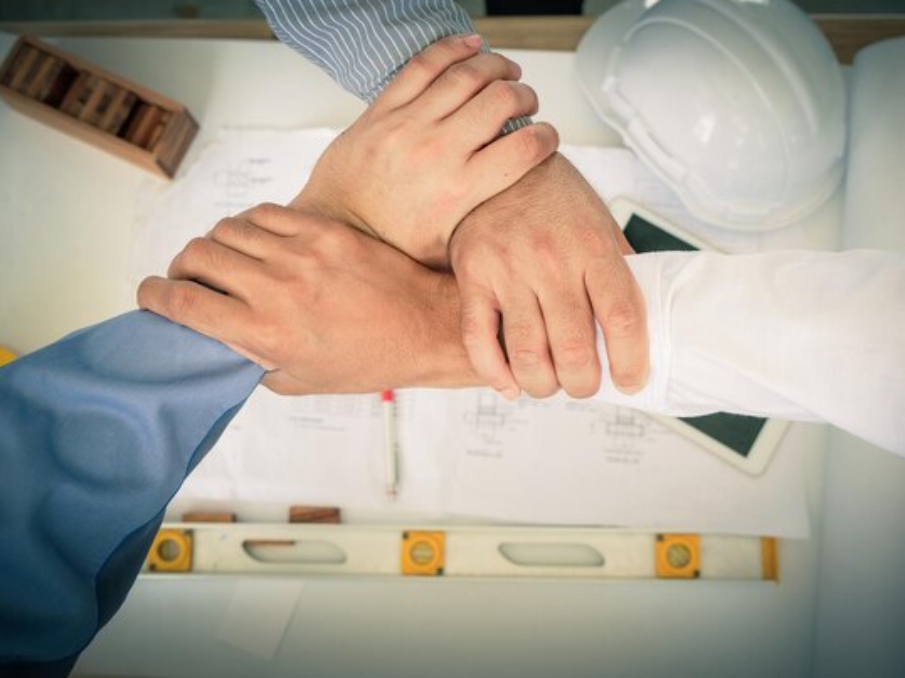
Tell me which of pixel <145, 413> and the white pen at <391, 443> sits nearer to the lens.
pixel <145, 413>
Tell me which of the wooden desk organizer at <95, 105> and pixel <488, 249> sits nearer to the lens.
pixel <488, 249>
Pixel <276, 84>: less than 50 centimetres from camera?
no
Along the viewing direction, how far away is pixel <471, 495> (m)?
0.676 metres
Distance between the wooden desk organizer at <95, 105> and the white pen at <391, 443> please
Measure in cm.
41.5 centimetres
